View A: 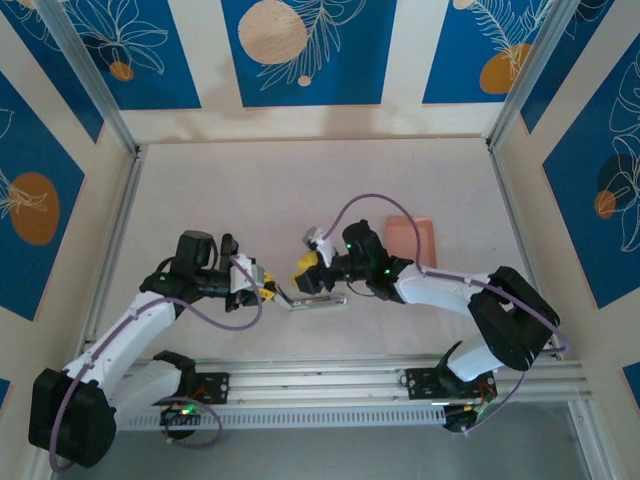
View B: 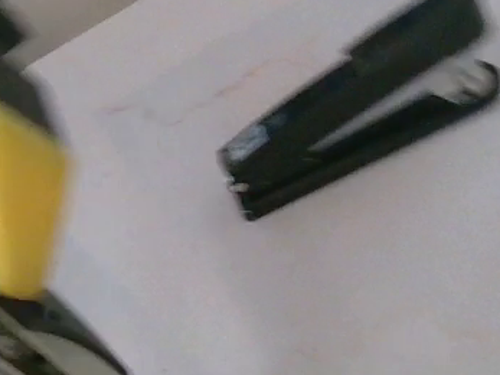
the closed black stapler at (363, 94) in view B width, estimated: 0.05 meters
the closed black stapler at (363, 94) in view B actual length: 0.14 meters
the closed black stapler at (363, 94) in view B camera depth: 0.27 meters
